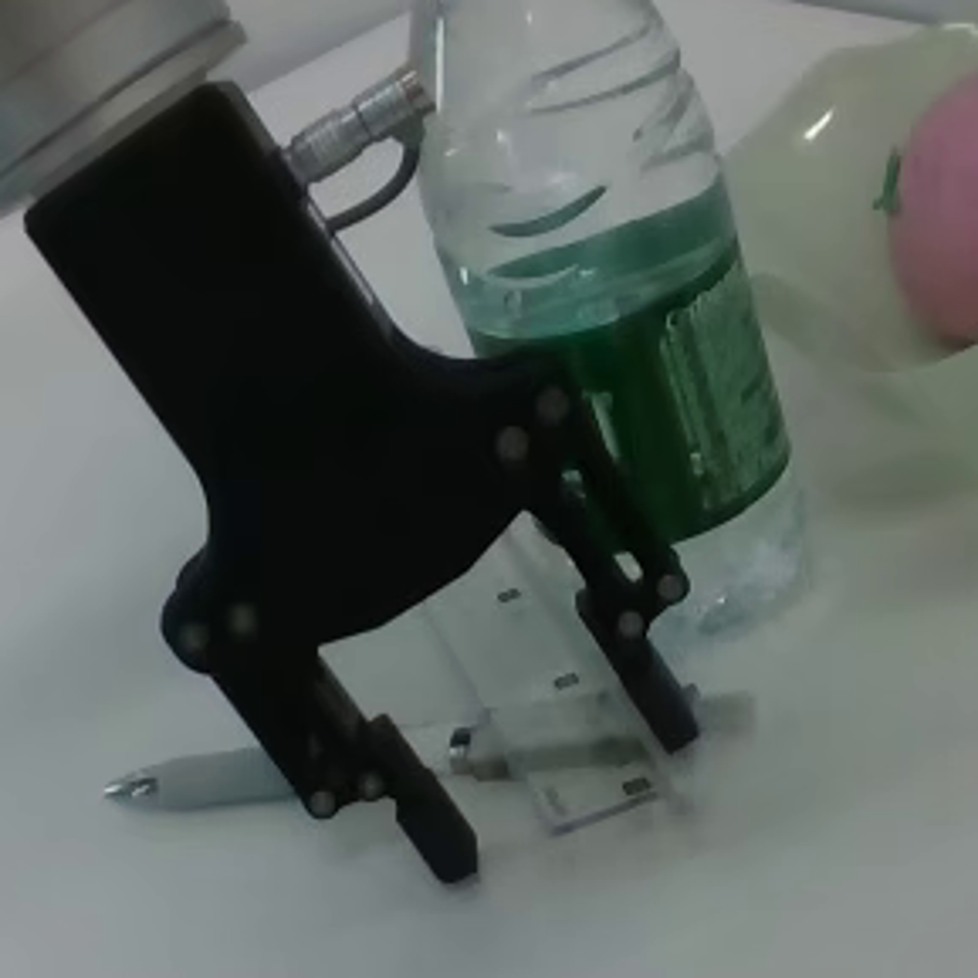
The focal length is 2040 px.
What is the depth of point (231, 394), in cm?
33.9
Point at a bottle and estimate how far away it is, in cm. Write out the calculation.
Position in the image: (576, 204)
Edges: (456, 287), (732, 218)
Apparent size = sqrt((732 - 456)^2 + (287 - 218)^2) = 284 px
Actual size ≈ 5.7 cm
Depth = focal length * actual size / apparent size = 2040 * 5.7 / 284 = 40.9 cm
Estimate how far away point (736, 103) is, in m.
0.713
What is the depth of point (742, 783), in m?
0.413
